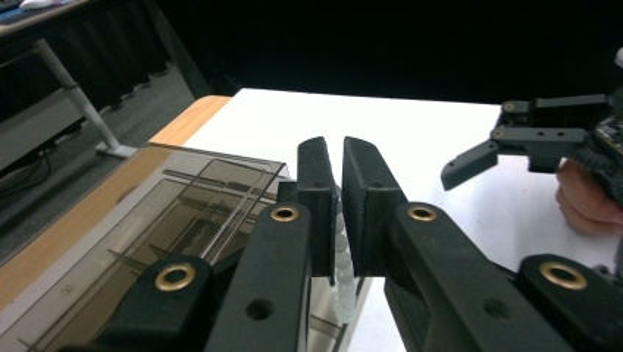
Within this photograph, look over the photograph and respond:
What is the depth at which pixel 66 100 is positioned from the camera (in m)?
1.55

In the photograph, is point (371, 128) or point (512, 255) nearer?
point (512, 255)

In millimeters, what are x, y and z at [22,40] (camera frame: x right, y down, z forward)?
(-813, -384, 893)

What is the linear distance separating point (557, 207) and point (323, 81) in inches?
32.46

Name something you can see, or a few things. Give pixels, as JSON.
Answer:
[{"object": "box", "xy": [149, 242]}]

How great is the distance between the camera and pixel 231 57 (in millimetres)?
1232

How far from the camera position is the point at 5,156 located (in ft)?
4.51

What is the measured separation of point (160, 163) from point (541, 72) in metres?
0.76

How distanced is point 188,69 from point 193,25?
21.2 cm

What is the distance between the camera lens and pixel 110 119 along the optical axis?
6.666 ft

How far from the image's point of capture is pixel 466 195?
30.3 cm

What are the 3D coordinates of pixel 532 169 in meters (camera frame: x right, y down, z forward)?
(0.154, -0.005, 0.221)

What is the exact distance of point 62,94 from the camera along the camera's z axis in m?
1.52

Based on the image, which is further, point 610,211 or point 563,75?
point 563,75

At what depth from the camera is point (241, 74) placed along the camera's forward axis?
1.26 metres

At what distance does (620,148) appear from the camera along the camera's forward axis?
0.585 ft

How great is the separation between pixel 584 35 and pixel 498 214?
559mm

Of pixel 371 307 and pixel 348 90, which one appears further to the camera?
pixel 348 90
